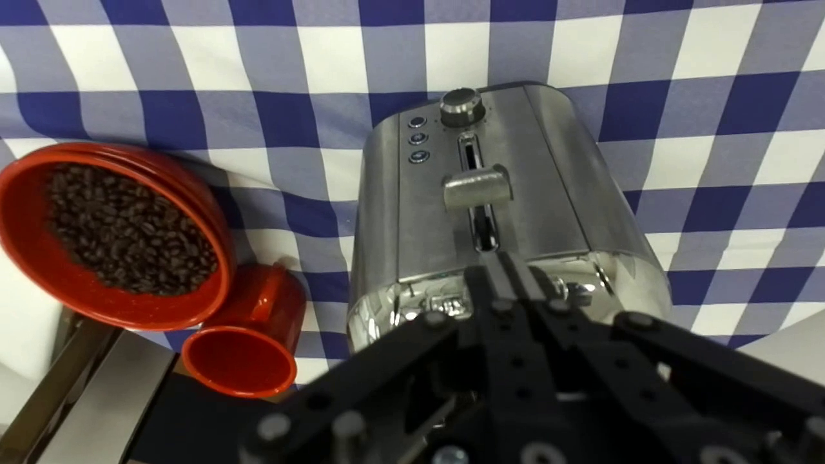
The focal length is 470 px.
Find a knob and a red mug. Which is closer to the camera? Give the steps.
Knob: at (462, 110), depth ~ 26.6 cm
Red mug: at (239, 352), depth ~ 41.8 cm
Comparison: 26.6 < 41.8
Answer: knob
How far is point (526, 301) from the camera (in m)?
0.137
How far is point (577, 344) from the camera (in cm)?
10.9
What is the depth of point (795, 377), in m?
0.102
